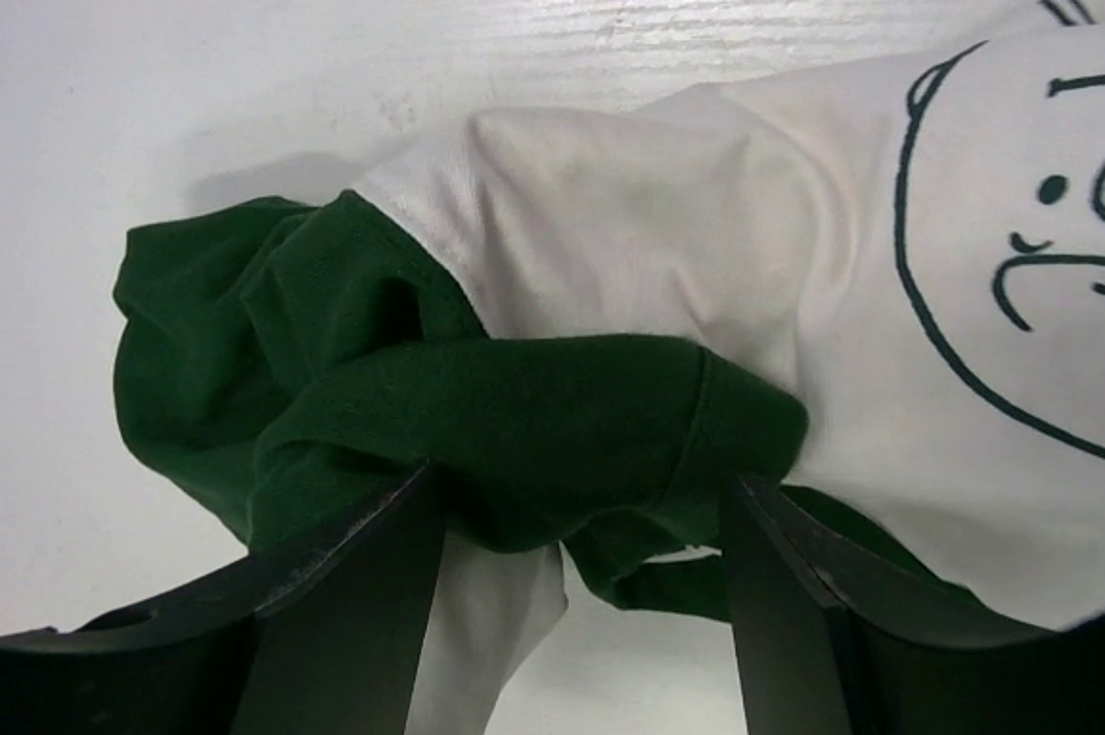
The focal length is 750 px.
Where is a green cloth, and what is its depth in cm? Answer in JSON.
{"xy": [303, 360], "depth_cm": 15.8}
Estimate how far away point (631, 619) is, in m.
0.241
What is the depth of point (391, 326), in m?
0.149
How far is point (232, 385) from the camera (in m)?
0.189
